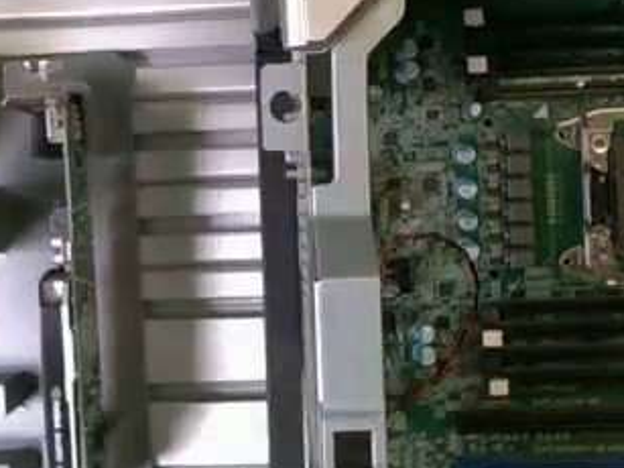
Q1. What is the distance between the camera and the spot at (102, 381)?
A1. About 36.8 centimeters

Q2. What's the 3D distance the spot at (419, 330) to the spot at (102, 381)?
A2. About 14.6 centimeters

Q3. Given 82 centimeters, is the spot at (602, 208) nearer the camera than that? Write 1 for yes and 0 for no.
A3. 1

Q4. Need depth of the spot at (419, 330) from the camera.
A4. About 36.0 centimeters

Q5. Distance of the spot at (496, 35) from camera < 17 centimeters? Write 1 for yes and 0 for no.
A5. 0

